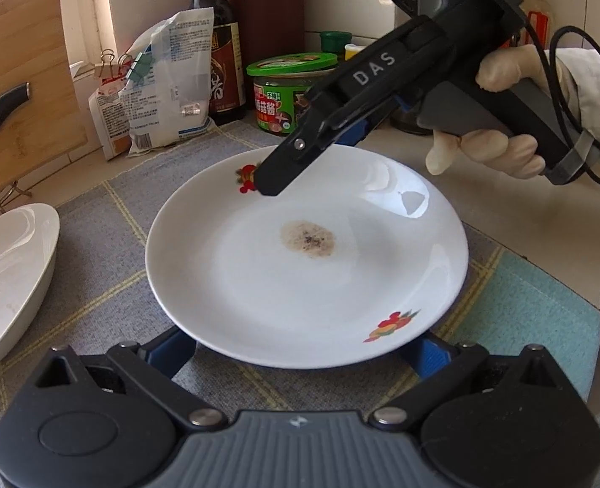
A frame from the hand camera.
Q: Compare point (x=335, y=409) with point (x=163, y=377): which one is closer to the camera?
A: point (x=163, y=377)
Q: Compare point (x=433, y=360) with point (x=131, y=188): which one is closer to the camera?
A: point (x=433, y=360)
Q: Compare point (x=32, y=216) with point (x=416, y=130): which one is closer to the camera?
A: point (x=32, y=216)
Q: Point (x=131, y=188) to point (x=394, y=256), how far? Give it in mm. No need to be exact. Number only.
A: 242
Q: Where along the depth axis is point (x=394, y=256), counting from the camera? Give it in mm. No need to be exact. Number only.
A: 179
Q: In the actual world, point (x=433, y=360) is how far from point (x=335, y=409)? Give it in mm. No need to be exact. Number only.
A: 51
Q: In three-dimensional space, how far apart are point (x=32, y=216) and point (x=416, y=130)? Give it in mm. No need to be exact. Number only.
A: 414
